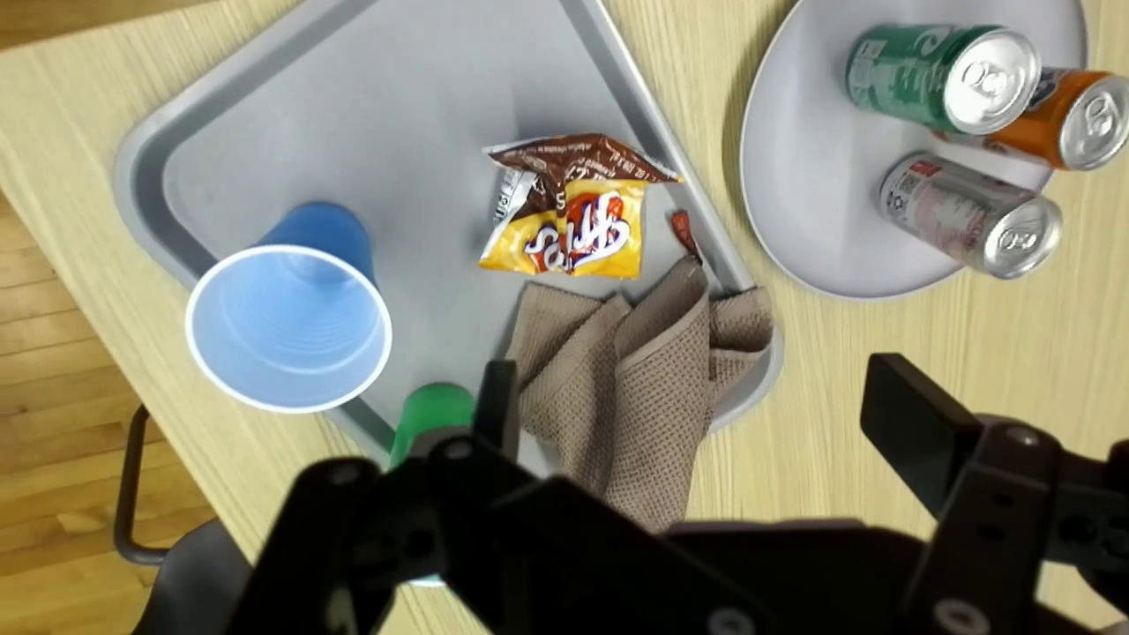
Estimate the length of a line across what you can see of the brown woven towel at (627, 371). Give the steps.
True size: about 15.1 cm
Edge pixels: (517, 317), (712, 413)
Size in the image = sqrt((712 - 517)^2 + (413 - 317)^2) = 217 px
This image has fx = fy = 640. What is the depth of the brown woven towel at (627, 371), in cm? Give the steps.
Depth = focal length * true size / size in the image = 640 * 15.1 / 217 = 44.5 cm
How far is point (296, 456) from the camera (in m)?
0.480
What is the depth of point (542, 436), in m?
0.477
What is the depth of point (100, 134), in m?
0.365
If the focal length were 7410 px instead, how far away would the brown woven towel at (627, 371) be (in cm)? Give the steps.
Depth = focal length * true size / size in the image = 7410 * 15.1 / 217 = 515.6 cm
